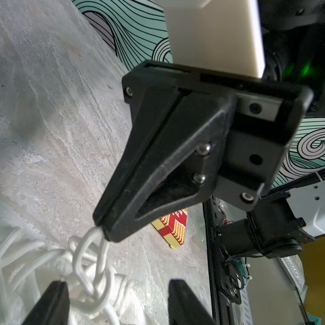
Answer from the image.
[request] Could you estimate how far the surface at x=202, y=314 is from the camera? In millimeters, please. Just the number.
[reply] 77
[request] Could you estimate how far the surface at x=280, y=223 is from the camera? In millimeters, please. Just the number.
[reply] 412
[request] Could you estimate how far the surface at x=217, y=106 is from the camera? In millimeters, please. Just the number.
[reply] 115
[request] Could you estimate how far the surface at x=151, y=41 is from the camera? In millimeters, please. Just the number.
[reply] 569
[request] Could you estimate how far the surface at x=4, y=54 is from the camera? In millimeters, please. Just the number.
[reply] 237
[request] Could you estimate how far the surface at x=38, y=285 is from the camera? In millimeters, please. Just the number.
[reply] 114
